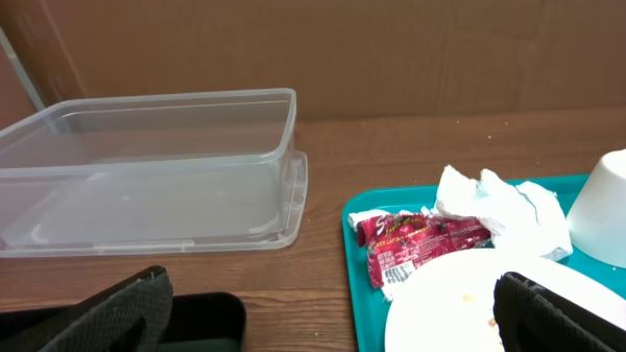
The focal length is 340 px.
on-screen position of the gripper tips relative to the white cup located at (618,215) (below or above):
below
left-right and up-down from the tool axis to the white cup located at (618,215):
24 cm to the right, 9 cm down
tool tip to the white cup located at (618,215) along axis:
16 cm
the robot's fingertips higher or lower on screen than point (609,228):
lower
